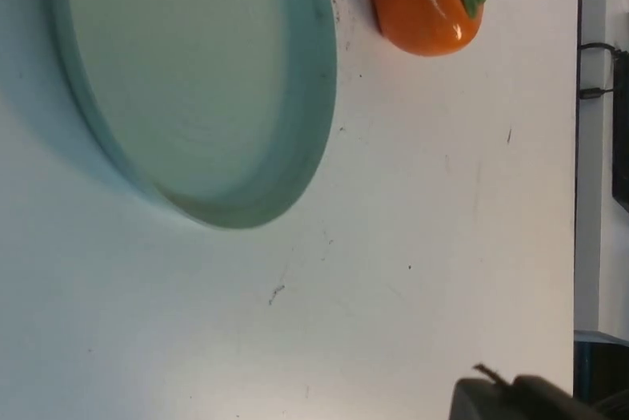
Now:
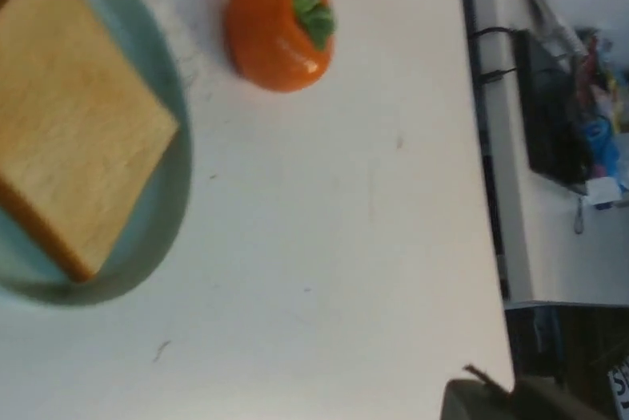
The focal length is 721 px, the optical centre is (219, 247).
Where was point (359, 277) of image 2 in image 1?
[449, 269]
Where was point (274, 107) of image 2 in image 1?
[400, 75]
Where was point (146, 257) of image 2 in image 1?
[277, 196]
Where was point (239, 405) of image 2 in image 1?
[327, 374]
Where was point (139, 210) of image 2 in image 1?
[276, 146]
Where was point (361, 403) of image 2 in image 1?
[433, 398]
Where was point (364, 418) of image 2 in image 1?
[433, 414]
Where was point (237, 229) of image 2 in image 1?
[350, 192]
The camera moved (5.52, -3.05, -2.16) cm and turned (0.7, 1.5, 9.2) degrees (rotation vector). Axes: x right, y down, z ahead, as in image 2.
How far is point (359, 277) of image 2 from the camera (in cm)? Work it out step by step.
Same point in image 1: (449, 269)
Lens distortion: small
Corrected for the turn = (449, 269) rotated by (-0.7, -1.5, -9.2) degrees = (430, 242)
Disparity in x = 430 - 359 = 71 px
Pixels from centre = 430 - 219 = 211 px
Depth = (focal length * move right - pixels from centre * move ahead) / disparity = (721 * 5.52 - 211 * (-2.16)) / 71 = (3979.92 - (-455.76)) / 71 = 4435.68 / 71 = 62.5 cm
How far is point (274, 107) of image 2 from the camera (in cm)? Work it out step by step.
Same point in image 1: (400, 75)
Lens distortion: small
Corrected for the turn = (400, 75) rotated by (-0.7, -1.5, -9.2) degrees = (351, 60)
Disparity in x = 351 - 274 = 77 px
Pixels from centre = 351 - 219 = 132 px
Depth = (focal length * move right - pixels from centre * move ahead) / disparity = (721 * 5.52 - 132 * (-2.16)) / 77 = (3979.92 - (-285.12)) / 77 = 4265.04 / 77 = 55.4 cm
